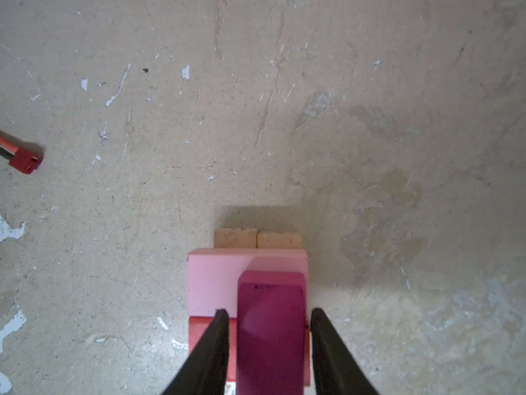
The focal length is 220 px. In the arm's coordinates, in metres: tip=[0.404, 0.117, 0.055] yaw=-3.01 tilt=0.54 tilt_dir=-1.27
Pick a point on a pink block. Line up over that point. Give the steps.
Pink block: at (272, 292)
Spot straight below the gripper: (265, 323)
Offset right in the image: about 0.003 m
Offset up in the image: about 0.014 m
Image right, in the arm's axes = (cos(yaw), sin(yaw)) = (cos(-3.01), sin(-3.01)) = (-0.991, -0.131)
Image up, in the arm's axes = (-sin(yaw), cos(yaw)) = (0.131, -0.991)
Move = offset right * image right + offset up * image up = 0.003 * (-0.991, -0.131) + 0.014 * (0.131, -0.991) = (-0.001, -0.014) m
Target = tip + move = (0.404, 0.117) + (-0.001, -0.014) = (0.403, 0.103) m
Distance to move = sqrt((-0.001)^2 + (-0.014)^2) = 0.014 m
Lined up before moving (within 0.02 m)? 0.014 < 0.02, so yes
